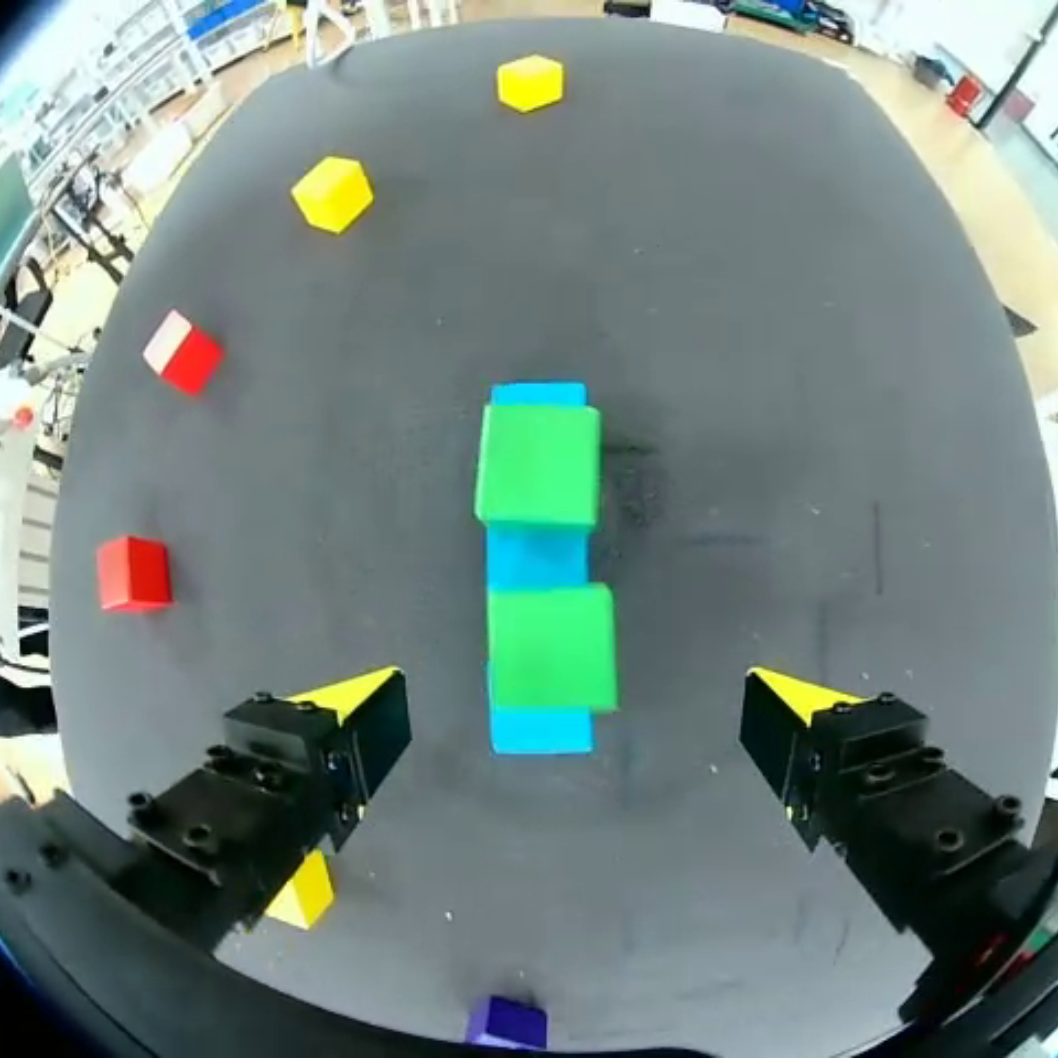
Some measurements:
If the yellow cube at 336,192 and the green cube at 549,638 swapped places, on which side of the green cube at 549,638 would the yellow cube at 336,192 then be in the image, left or right? right
Using a depth slice that isolates whichever of the yellow cube at 336,192 and the green cube at 549,638 is nearer, would the slice contain the green cube at 549,638? yes
Counting sideways only, which of the green cube at 549,638 or the yellow cube at 336,192 sits farther from the left side of the frame? the green cube
